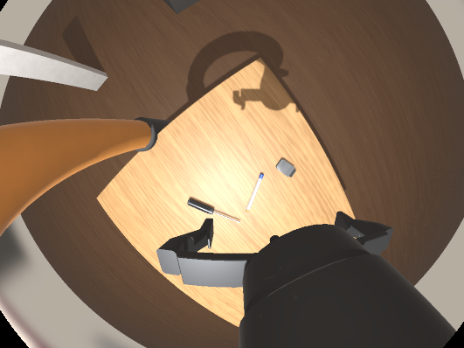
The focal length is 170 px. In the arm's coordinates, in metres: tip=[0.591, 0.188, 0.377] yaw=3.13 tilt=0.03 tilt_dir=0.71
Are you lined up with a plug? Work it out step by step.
Plug: at (286, 168)
Going straight down, the gripper lands at: (251, 161)
Error right in the picture ≈ 0.085 m
Error up in the picture ≈ -0.016 m
Picture right, in the arm's axes = (cos(yaw), sin(yaw)) = (cos(3.13), sin(3.13)) = (-1.000, 0.012)
Picture up, in the arm's axes = (-sin(yaw), cos(yaw)) = (-0.012, -1.000)
Move = error right × picture right + error up × picture up = 0.085 × (-1.000, 0.012) + (-0.016) × (-0.012, -1.000) = (-0.085, 0.017) m
Target = tip + move = (0.591, 0.188) + (-0.085, 0.017) = (0.506, 0.205) m
Distance to move = √((-0.085)² + 0.017²) = 0.087 m
Lined up (within 0.02 m)? 0.087 ≥ 0.02, so no
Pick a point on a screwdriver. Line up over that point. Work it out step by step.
Screwdriver: at (204, 208)
Going straight down, the gripper lands at: (251, 161)
Error right in the picture ≈ -0.117 m
Error up in the picture ≈ -0.120 m
Picture right, in the arm's axes = (cos(yaw), sin(yaw)) = (cos(3.13), sin(3.13)) = (-1.000, 0.012)
Picture up, in the arm's axes = (-sin(yaw), cos(yaw)) = (-0.012, -1.000)
Move = error right × picture right + error up × picture up = -0.117 × (-1.000, 0.012) + (-0.120) × (-0.012, -1.000) = (0.118, 0.119) m
Target = tip + move = (0.591, 0.188) + (0.118, 0.119) = (0.709, 0.307) m
Distance to move = √(0.118² + 0.119²) = 0.168 m
Lined up to begin with (within 0.02 m)? 0.168 ≥ 0.02, so no
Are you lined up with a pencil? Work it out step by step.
Pencil: at (254, 192)
Going straight down, the gripper lands at: (251, 161)
Error right in the picture ≈ 0.009 m
Error up in the picture ≈ -0.079 m
Picture right, in the arm's axes = (cos(yaw), sin(yaw)) = (cos(3.13), sin(3.13)) = (-1.000, 0.012)
Picture up, in the arm's axes = (-sin(yaw), cos(yaw)) = (-0.012, -1.000)
Move = error right × picture right + error up × picture up = 0.009 × (-1.000, 0.012) + (-0.079) × (-0.012, -1.000) = (-0.008, 0.079) m
Target = tip + move = (0.591, 0.188) + (-0.008, 0.079) = (0.583, 0.267) m
Distance to move = √((-0.008)² + 0.079²) = 0.079 m
Lined up (within 0.02 m)? 0.079 ≥ 0.02, so no
